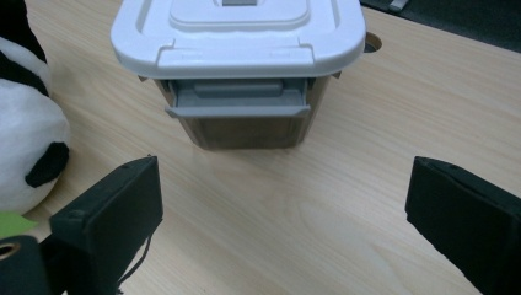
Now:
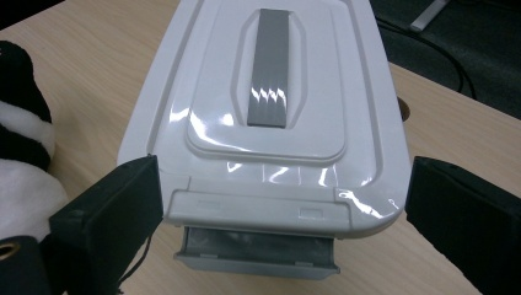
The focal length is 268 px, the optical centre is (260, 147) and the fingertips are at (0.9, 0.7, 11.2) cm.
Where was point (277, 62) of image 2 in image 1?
out of view
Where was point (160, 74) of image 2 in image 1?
out of view
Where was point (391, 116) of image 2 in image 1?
out of view
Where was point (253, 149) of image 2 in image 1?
[229, 19]
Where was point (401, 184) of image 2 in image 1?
[354, 29]
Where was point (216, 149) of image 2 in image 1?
[197, 21]
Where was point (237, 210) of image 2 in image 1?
[215, 56]
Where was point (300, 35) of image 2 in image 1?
out of view
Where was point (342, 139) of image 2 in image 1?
[305, 6]
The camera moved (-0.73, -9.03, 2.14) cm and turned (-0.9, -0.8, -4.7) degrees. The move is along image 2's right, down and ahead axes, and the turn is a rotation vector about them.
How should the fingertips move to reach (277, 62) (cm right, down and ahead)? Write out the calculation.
Match in image 1: out of view, so can't triangulate
Depth ≈ 18.9 cm
Right of the camera = (x - centre x) × depth / focal length = (277 - 260) × 18.9 / 268 = 1.2 cm
Down from the camera = (y - centre y) × depth / focal length = (62 - 147) × 18.9 / 268 = -6.0 cm
From the fingertips = (right, down, depth) - fingertips = (1.2, -6.0, 18.9) - (0.9, 0.7, 11.2) = (0.3, -6.7, 7.7) cm
Would closing now pinch that exact spot? no
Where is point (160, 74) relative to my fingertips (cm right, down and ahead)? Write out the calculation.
Match in image 1: out of view, so can't triangulate
Depth ≈ 18.4 cm
Right of the camera = (x - centre x) × depth / focal length = (160 - 260) × 18.4 / 268 = -6.9 cm
Down from the camera = (y - centre y) × depth / focal length = (74 - 147) × 18.4 / 268 = -5.0 cm
From the fingertips = (right, down, depth) - fingertips = (-6.9, -5.0, 18.4) - (0.9, 0.7, 11.2) = (-7.8, -5.7, 7.2) cm
Would closing now pinch that exact spot? no
